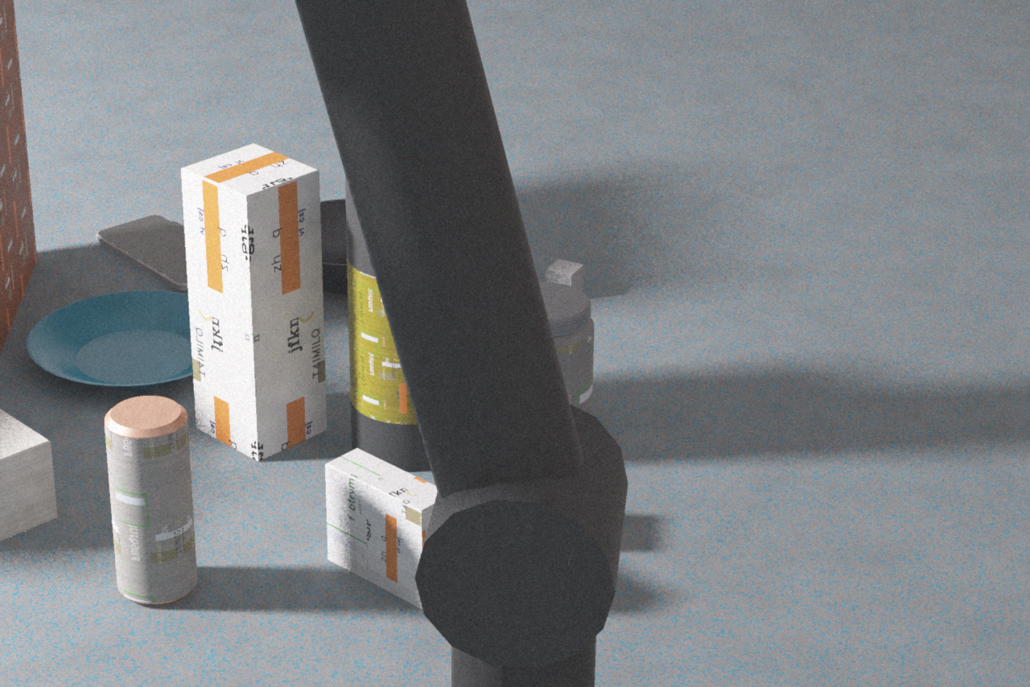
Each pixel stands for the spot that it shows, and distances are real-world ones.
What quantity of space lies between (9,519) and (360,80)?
60.6 centimetres

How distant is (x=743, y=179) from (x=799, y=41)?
406 mm

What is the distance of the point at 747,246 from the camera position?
6.696 ft

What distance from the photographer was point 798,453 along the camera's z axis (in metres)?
1.710

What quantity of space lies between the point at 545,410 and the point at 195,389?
581mm

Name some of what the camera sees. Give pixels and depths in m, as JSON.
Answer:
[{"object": "block", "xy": [566, 273], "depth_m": 1.929}, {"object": "can", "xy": [151, 499], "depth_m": 1.477}]

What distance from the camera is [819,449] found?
1716 millimetres

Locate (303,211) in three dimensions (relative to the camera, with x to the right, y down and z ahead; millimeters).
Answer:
(-151, -94, 1639)

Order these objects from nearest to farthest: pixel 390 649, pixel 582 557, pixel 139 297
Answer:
pixel 582 557, pixel 390 649, pixel 139 297

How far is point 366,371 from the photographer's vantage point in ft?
5.425

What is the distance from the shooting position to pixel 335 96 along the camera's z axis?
1.122m

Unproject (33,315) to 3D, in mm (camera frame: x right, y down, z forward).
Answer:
(-399, -23, 1901)

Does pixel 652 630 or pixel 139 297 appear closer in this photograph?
pixel 652 630

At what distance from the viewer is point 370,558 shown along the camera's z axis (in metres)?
1.537

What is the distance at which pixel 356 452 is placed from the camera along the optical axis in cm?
154.9

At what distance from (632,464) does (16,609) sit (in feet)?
1.513

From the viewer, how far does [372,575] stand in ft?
5.059

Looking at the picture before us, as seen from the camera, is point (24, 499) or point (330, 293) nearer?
point (24, 499)
